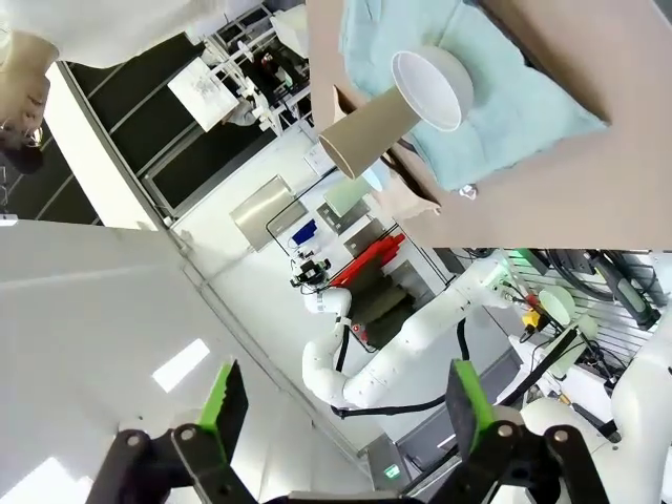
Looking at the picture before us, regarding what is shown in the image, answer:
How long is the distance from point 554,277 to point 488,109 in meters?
0.630

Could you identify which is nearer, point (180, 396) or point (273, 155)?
point (180, 396)

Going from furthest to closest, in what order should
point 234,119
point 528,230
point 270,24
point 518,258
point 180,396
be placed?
point 234,119 → point 270,24 → point 180,396 → point 518,258 → point 528,230

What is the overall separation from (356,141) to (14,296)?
2.224 metres

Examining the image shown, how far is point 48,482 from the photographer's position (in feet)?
3.773

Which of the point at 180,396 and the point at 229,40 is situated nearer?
the point at 180,396

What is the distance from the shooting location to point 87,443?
153.4 cm

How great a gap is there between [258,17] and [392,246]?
2.907m

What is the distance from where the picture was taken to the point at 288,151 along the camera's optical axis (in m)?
4.424

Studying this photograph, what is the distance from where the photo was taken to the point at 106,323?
234.6 centimetres

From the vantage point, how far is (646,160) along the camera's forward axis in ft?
0.819

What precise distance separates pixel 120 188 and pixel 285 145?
6.942 ft

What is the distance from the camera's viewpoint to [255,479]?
2.656m

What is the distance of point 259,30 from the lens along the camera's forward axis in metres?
2.993

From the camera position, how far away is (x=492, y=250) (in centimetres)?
108.2

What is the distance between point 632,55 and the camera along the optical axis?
7.55 inches

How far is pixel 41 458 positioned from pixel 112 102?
4.503 m

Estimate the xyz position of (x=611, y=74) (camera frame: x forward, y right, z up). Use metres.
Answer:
(0.225, 0.223, 0.150)

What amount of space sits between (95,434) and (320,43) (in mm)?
2115

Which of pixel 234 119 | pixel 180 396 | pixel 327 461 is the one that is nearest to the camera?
pixel 180 396

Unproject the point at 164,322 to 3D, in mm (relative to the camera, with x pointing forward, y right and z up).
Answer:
(3120, -1538, -573)

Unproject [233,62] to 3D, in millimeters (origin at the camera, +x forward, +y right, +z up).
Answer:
(2884, -888, 1678)

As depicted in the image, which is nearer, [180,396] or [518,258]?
[518,258]
